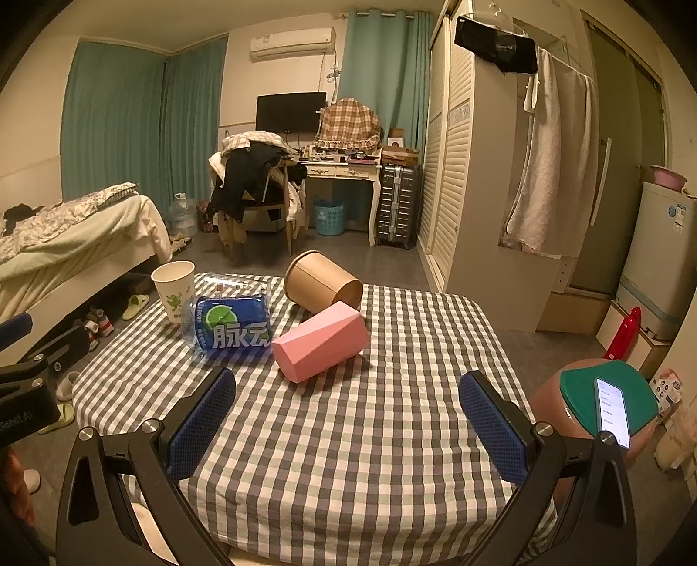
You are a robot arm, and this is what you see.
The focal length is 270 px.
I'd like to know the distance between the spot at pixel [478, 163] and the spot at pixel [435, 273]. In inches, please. 30.8
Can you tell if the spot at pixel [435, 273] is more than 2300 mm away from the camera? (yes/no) no
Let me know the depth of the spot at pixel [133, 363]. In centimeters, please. 25.9
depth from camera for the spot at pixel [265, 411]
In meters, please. 0.236
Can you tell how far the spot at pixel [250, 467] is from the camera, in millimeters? 179
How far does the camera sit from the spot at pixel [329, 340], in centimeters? 27.3
